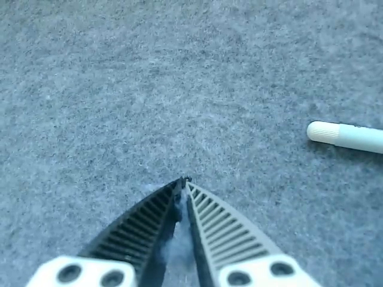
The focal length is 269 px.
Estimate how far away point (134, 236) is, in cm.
9.2
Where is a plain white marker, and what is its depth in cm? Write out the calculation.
Pixel: (347, 136)
Opposite edges: (343, 147), (347, 124)
Apparent size = √((347 - 343)² + (147 - 124)²) = 23 px
Physical size ≈ 1.3 cm
Distance = focal length × physical size / apparent size = 269 × 1.3 / 23 = 15.2 cm
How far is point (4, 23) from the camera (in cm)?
25.6
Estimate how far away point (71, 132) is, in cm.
19.5
